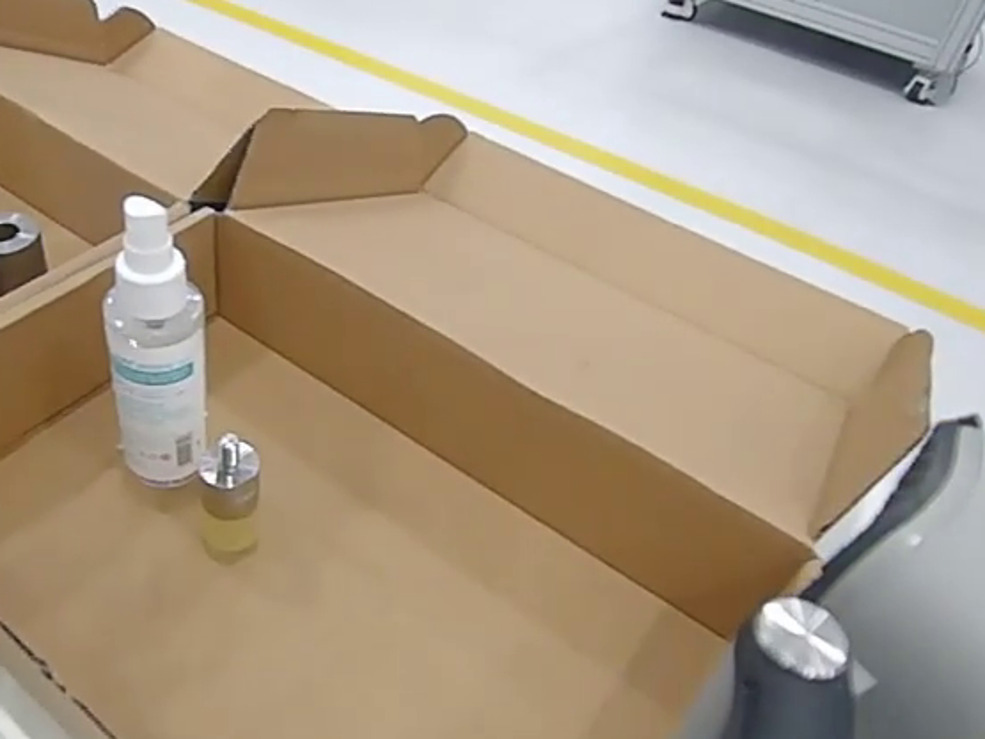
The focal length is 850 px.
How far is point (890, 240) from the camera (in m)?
1.91
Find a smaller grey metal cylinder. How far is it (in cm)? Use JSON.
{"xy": [4, 254], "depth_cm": 43.1}
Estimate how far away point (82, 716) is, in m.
0.27
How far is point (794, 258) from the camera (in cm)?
178.0
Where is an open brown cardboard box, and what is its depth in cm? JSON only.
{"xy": [685, 484], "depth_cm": 34.5}
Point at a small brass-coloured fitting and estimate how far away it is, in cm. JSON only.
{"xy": [231, 505], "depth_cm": 35.6}
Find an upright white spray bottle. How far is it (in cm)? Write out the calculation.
Location: (155, 356)
Edges: (107, 343), (205, 340)
Span in pixels = sqrt((205 - 107)**2 + (343 - 340)**2) = 98 px
Physical span ~ 3.9 cm
Distance = focal length * physical span / span in pixels = 850 * 3.9 / 98 = 33.8 cm
